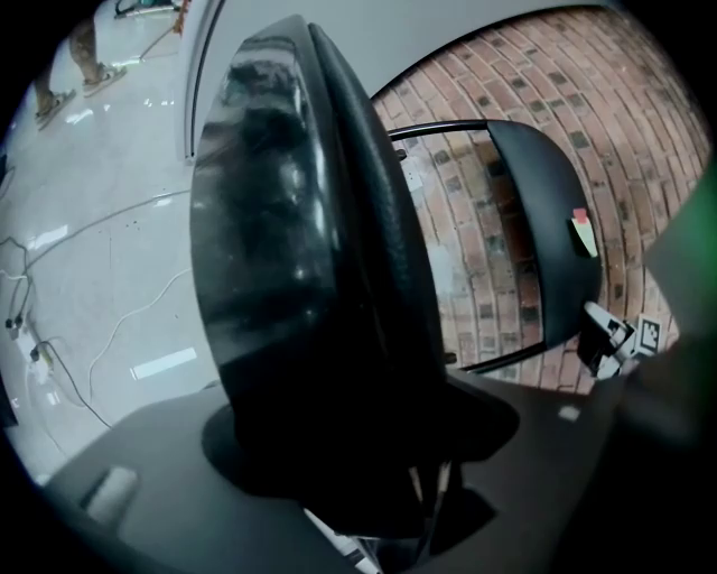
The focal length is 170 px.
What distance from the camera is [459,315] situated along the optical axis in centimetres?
44.5

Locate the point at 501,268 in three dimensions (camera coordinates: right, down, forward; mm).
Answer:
(343, -44, 345)

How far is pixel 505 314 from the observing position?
355 millimetres

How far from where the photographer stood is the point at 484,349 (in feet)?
1.338

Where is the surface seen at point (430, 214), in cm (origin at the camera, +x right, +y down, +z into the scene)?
(19.6, -20.3, 43.8)

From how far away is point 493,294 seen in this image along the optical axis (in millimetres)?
370

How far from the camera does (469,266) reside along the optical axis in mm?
399

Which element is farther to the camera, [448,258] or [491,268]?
[448,258]

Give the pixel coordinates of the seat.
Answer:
[304, 270]

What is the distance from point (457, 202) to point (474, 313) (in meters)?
0.302

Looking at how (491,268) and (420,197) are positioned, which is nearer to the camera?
(491,268)

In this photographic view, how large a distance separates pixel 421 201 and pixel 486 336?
427 millimetres

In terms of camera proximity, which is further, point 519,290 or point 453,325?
point 453,325

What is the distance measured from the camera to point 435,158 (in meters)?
0.380

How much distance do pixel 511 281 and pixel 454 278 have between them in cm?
14.9

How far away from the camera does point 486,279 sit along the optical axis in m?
0.376

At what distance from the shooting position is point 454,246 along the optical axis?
1.365 feet

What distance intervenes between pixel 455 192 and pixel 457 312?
1.084 feet
